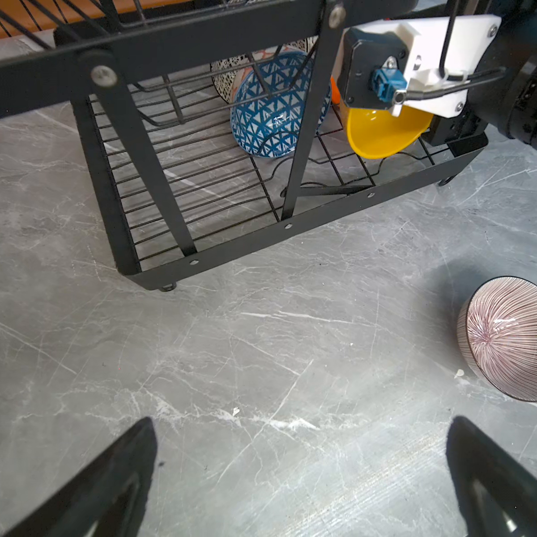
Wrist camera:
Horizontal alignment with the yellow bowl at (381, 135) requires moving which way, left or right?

Right, no doubt.

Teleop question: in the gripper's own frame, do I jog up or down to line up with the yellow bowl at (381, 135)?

To aim directly at the yellow bowl at (381, 135), the end effector must shift, in its own frame, up.

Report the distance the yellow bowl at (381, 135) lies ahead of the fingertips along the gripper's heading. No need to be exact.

Still 0.27m.

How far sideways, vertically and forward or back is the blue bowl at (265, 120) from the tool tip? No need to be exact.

Looks like 0.05m to the left, 0.07m up and 0.34m forward.

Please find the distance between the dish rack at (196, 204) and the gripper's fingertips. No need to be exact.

approx 0.31m

